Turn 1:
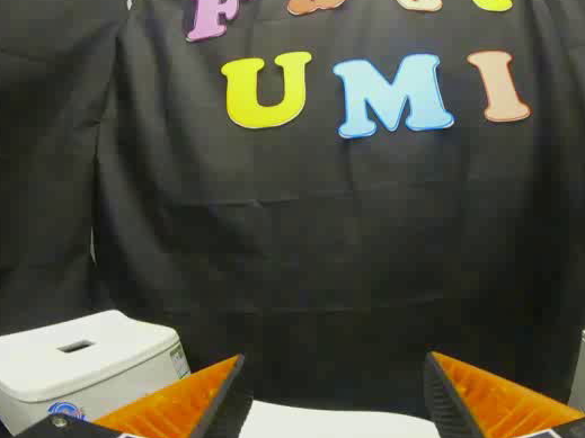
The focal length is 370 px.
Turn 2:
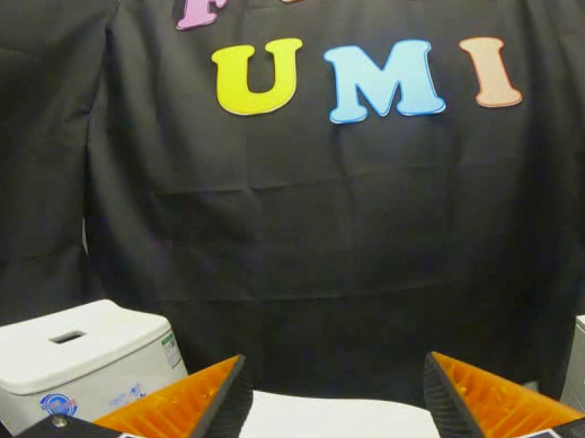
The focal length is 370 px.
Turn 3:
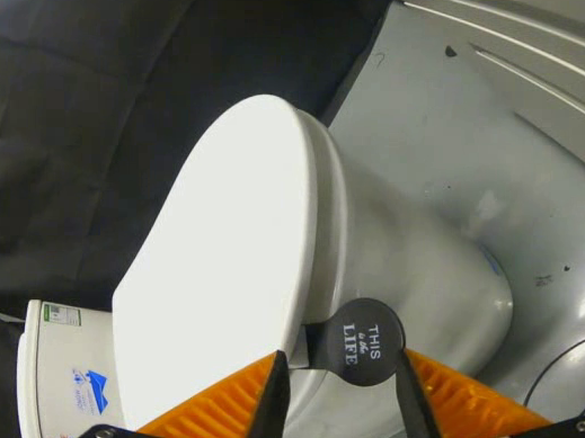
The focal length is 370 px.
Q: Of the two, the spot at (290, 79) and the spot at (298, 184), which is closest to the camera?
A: spot at (298, 184)
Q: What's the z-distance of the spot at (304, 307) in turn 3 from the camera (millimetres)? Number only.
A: 193
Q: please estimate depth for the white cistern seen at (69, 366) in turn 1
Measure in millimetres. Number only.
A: 377
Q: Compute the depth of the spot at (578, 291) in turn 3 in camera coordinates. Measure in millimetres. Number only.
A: 407
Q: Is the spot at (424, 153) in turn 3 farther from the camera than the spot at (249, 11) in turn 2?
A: no
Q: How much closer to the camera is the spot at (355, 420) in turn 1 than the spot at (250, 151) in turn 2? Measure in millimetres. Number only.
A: 638
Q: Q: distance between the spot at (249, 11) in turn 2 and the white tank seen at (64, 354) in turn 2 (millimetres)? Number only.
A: 1304
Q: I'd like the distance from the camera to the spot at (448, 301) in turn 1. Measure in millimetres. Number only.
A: 1014
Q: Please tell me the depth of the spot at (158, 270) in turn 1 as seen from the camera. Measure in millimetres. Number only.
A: 1107
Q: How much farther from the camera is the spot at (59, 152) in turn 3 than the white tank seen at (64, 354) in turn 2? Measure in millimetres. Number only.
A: 438
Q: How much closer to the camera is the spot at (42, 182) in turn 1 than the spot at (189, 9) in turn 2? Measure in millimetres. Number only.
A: 273
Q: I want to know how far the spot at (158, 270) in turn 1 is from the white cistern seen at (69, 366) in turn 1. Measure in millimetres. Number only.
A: 742
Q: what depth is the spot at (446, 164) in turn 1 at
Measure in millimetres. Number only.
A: 1024
